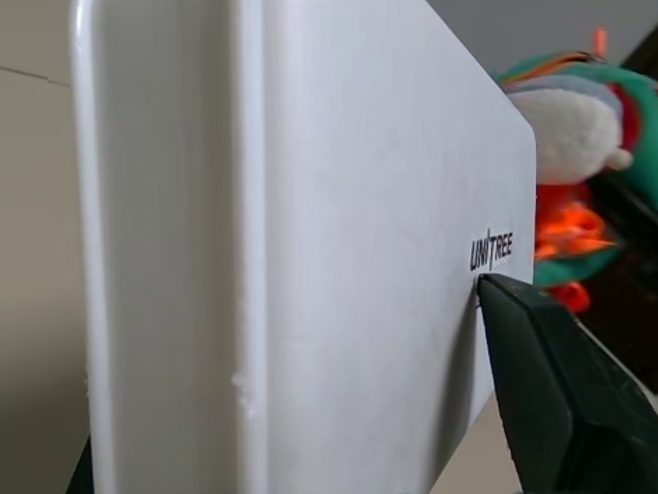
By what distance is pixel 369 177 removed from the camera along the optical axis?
82mm

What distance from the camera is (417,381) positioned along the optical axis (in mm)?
102

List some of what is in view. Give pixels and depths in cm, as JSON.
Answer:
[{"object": "pencil case", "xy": [291, 250], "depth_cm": 6.5}]

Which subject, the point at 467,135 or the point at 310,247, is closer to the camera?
the point at 310,247

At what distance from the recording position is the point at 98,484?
0.070 metres

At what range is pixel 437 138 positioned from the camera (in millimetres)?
108

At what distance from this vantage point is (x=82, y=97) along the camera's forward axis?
0.226 feet

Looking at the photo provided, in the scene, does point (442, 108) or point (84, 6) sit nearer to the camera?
point (84, 6)

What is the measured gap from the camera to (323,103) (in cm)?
7.0

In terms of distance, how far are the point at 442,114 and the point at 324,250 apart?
2.09 inches

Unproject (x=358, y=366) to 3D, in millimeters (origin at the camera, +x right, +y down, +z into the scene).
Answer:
(4, 17, 80)

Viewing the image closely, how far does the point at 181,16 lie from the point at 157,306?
3.4 cm

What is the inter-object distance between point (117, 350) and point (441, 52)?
8.0cm

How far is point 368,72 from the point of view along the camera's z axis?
8.0 cm

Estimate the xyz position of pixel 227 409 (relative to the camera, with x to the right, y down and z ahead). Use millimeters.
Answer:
(-12, 19, 65)

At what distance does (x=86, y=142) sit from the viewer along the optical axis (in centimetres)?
6.9

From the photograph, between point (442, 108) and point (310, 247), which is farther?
point (442, 108)

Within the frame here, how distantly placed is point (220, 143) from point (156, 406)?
0.108 feet
